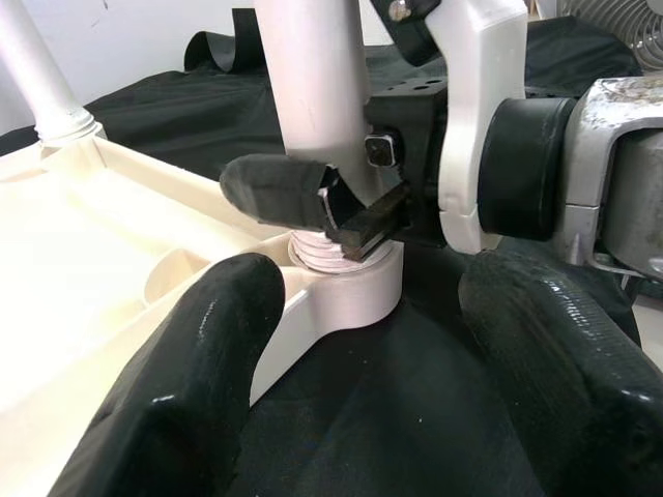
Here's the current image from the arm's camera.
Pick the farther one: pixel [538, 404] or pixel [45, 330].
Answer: pixel [45, 330]
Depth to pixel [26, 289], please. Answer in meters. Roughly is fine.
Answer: 0.22 m
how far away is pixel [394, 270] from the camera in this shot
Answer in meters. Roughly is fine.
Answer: 0.19 m
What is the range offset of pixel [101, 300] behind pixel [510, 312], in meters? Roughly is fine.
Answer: 0.12 m
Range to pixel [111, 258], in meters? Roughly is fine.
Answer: 0.23 m
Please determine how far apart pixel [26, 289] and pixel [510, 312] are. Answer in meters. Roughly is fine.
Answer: 0.24 m
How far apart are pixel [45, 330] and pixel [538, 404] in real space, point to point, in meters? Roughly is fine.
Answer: 0.20 m
